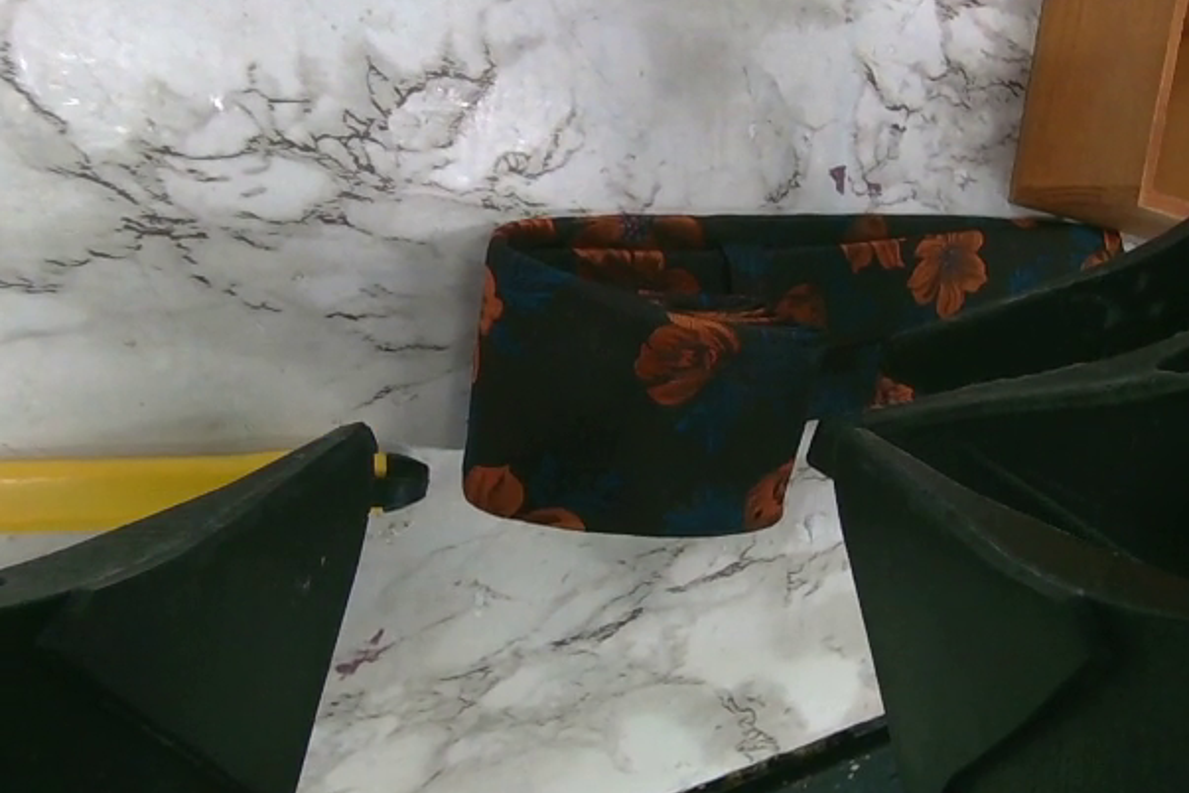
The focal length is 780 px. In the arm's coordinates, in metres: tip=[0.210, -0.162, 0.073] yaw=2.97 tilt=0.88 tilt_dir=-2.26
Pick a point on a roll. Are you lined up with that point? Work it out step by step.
Roll: pixel (641, 387)
Going straight down, the gripper lands at: (566, 427)
Gap right in the picture: about 0.015 m
Gap up in the picture: about 0.009 m
Picture right, in the arm's axes = (cos(yaw), sin(yaw)) = (cos(2.97), sin(2.97)) = (-0.985, 0.171)
Picture up, in the arm's axes = (-sin(yaw), cos(yaw)) = (-0.171, -0.985)
Move = gap right * picture right + gap up * picture up = 0.015 * (-0.985, 0.171) + 0.009 * (-0.171, -0.985) = (-0.016, -0.006) m
Target = tip + move = (0.210, -0.162) + (-0.016, -0.006) = (0.194, -0.168) m
Distance to move = sqrt((-0.016)^2 + (-0.006)^2) = 0.017 m
Lined up (within 0.02 m)? 0.017 < 0.02, so yes
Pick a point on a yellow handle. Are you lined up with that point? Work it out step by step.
Yellow handle: pixel (119, 492)
Going straight down, the gripper lands at: (566, 427)
Gap right in the picture: about -0.082 m
Gap up in the picture: about -0.012 m
Picture right, in the arm's axes = (cos(yaw), sin(yaw)) = (cos(2.97), sin(2.97)) = (-0.985, 0.171)
Picture up, in the arm's axes = (-sin(yaw), cos(yaw)) = (-0.171, -0.985)
Move = gap right * picture right + gap up * picture up = -0.082 * (-0.985, 0.171) + (-0.012) * (-0.171, -0.985) = (0.083, -0.002) m
Target = tip + move = (0.210, -0.162) + (0.083, -0.002) = (0.293, -0.164) m
Distance to move = sqrt(0.083^2 + (-0.002)^2) = 0.083 m
Lined up (within 0.02 m)? 0.083 >= 0.02, so no
